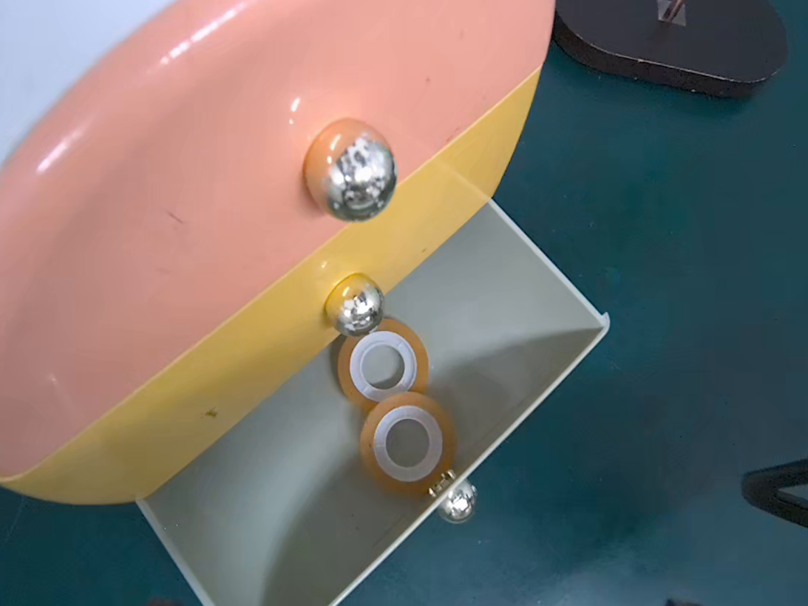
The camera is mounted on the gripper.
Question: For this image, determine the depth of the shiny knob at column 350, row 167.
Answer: 114 mm

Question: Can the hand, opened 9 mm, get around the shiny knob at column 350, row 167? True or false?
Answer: false

